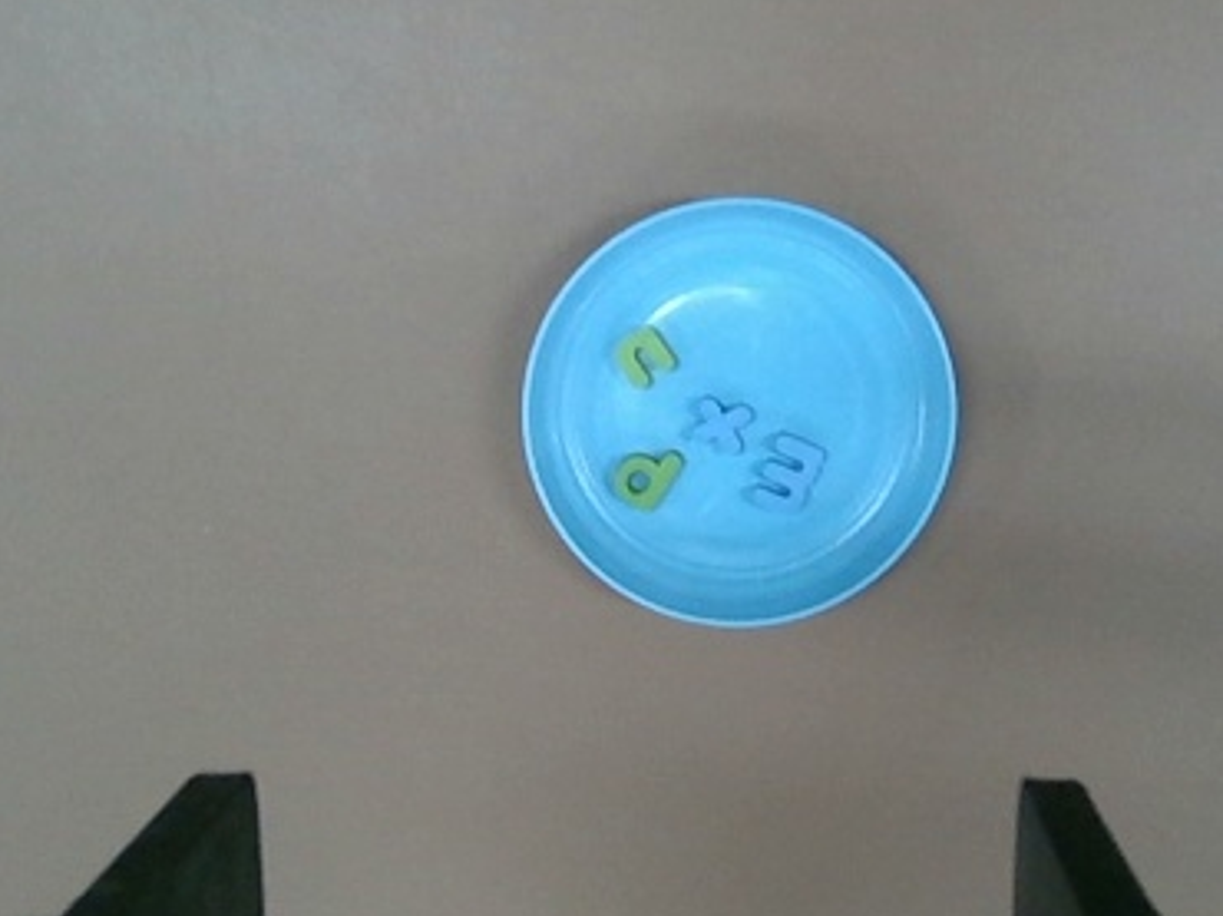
- I'm about to grab the sky blue round plate at column 880, row 504. How wide is it?
- About 0.200 m.
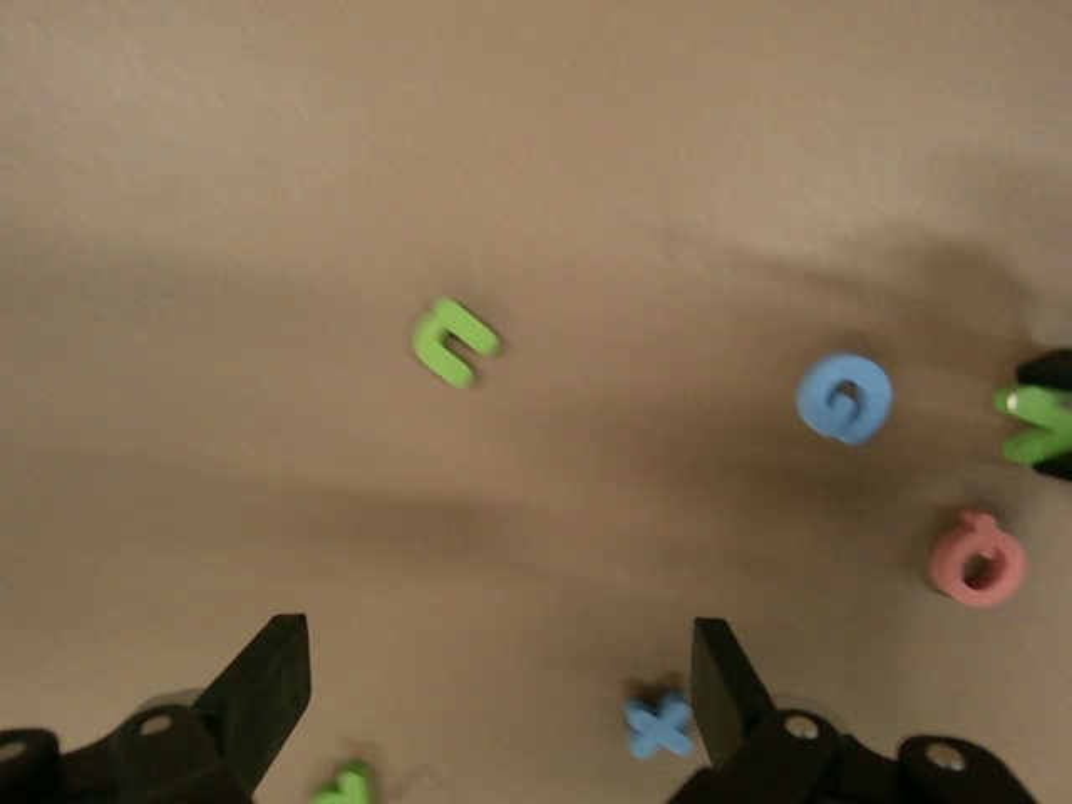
- I'm about to grab the pink round letter at column 975, row 558. How wide is it?
- About 0.035 m.
